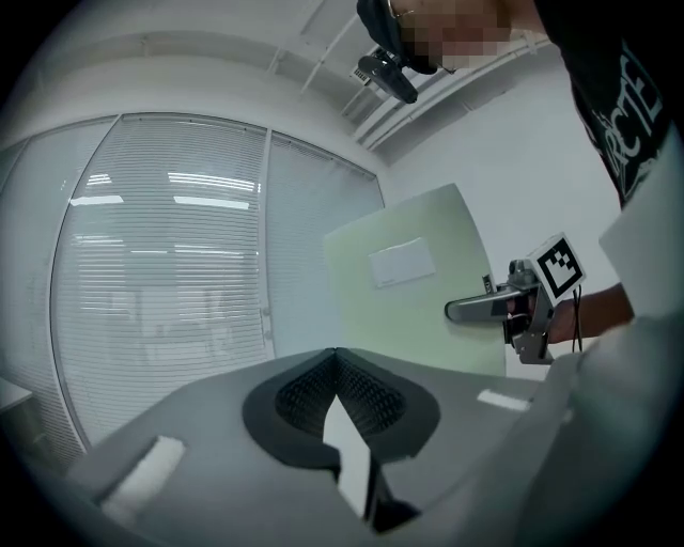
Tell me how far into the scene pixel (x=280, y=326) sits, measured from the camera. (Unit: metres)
0.690

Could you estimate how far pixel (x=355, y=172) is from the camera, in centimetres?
136.7

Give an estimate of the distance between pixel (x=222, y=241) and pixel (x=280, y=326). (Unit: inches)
18.1

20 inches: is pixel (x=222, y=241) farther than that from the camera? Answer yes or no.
yes

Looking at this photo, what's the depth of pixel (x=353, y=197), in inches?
48.7

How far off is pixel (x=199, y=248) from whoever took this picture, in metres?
0.544

